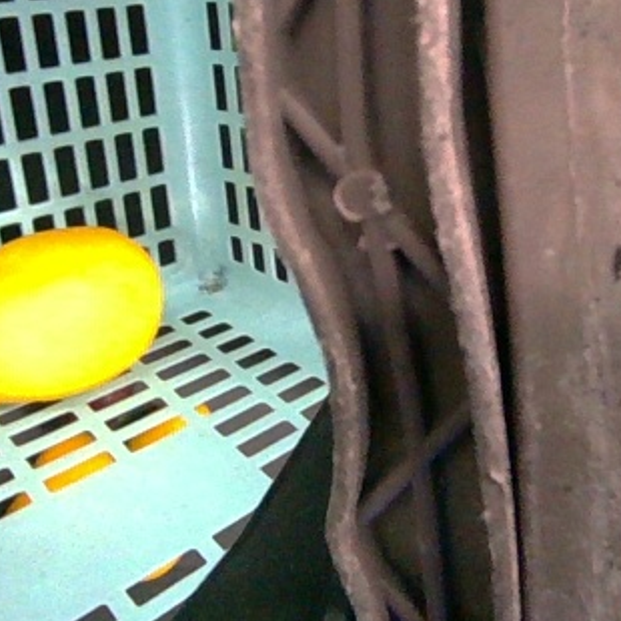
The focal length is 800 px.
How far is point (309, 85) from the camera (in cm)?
7.7
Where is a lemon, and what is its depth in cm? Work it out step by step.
Location: (55, 313)
Opposite edges: (30, 237), (69, 392)
Apparent size = √((69 - 30)² + (392 - 237)²) = 160 px
True size ≈ 6.1 cm
Depth = focal length · true size / apparent size = 800 · 6.1 / 160 = 30.5 cm
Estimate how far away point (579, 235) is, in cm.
7.0
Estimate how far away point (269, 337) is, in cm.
34.5
